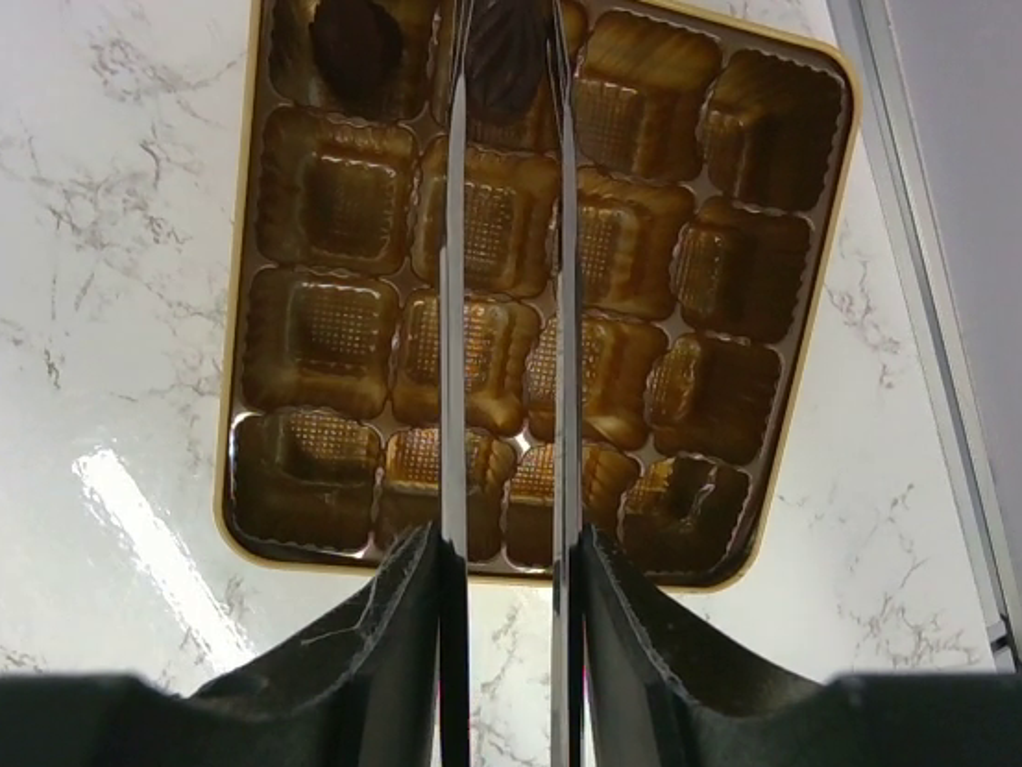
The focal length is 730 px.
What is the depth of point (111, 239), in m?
0.238
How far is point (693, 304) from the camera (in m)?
0.241
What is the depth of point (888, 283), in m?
0.305
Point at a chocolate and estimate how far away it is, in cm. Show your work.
Location: (357, 37)
Edge pixels: (313, 50), (401, 50)
Apparent size = 401 - 313 = 88 px
Real size: about 2.4 cm
Depth = focal length * real size / apparent size = 730 * 2.4 / 88 = 19.9 cm
